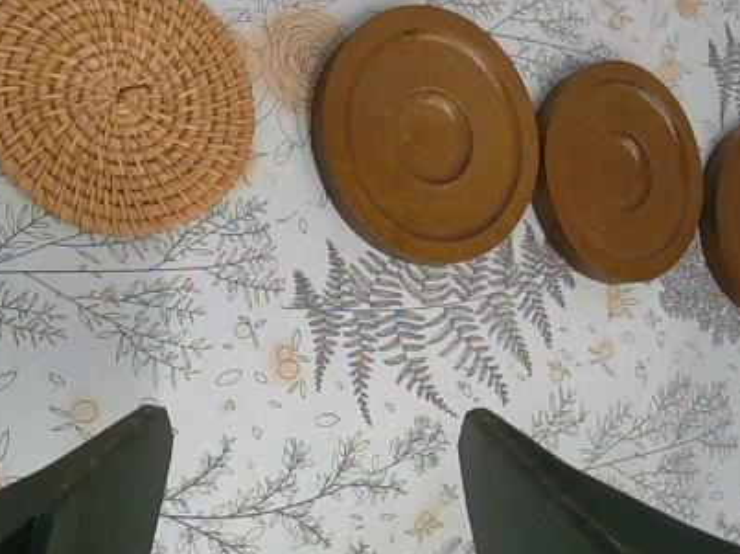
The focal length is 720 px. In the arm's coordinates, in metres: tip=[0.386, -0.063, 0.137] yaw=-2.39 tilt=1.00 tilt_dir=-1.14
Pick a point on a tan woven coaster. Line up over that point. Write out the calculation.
Tan woven coaster: pixel (107, 91)
Spot straight below the gripper: (163, 397)
Gap right in the image ≈ -0.023 m
Gap up in the image ≈ 0.107 m
Image right, in the arm's axes = (cos(yaw), sin(yaw)) = (cos(-2.39), sin(-2.39)) = (-0.731, -0.683)
Image up, in the arm's axes = (-sin(yaw), cos(yaw)) = (0.683, -0.731)
Move = gap right × image right + gap up × image up = -0.023 × (-0.731, -0.683) + 0.107 × (0.683, -0.731) = (0.090, -0.063) m
New position = tip + move = (0.386, -0.063) + (0.090, -0.063) = (0.476, -0.126) m
Length of the move = √(0.090² + (-0.063)²) = 0.110 m
Lined up before moving (within 0.02 m)? 0.110 ≥ 0.02, so no
